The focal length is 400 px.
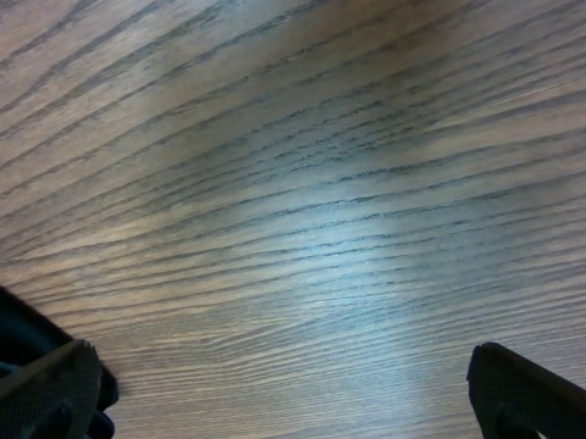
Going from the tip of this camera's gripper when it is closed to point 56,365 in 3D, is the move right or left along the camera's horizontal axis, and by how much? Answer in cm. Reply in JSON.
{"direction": "left", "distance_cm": 4.4}

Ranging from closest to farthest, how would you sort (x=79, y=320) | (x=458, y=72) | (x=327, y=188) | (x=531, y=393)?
(x=531, y=393)
(x=458, y=72)
(x=327, y=188)
(x=79, y=320)

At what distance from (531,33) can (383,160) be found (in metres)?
0.053

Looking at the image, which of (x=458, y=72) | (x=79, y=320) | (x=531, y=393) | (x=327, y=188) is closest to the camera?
(x=531, y=393)

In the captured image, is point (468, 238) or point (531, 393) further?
point (468, 238)

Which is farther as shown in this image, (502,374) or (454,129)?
(454,129)

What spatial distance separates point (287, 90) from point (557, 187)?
3.75 inches

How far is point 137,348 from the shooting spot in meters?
0.204

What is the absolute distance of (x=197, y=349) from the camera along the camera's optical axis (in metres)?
0.200

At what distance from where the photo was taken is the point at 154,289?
17.7 centimetres

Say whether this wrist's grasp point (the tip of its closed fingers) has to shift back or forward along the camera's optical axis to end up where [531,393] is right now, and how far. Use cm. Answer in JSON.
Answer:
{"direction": "back", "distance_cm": 2.1}

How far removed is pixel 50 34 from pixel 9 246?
0.100m

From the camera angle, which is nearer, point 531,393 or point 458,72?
point 531,393

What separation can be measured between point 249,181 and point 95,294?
10.0 centimetres

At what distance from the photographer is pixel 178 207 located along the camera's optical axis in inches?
5.92

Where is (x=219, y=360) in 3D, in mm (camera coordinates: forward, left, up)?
(203, 38, -73)

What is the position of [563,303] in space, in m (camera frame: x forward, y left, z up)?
(0.162, -0.109, -0.034)

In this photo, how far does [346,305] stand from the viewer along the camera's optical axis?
173 millimetres

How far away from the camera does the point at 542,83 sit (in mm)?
115

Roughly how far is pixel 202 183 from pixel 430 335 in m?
0.121

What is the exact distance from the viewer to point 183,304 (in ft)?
0.596

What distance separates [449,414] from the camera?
214mm

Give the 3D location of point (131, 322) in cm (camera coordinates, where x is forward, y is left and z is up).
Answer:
(19.2, 8.0, -5.1)

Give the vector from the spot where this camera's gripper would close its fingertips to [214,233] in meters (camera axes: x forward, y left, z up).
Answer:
(0.061, 0.029, 0.029)

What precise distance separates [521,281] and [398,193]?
0.066m

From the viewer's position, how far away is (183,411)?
0.236 metres

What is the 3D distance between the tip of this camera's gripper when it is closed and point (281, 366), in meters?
0.115
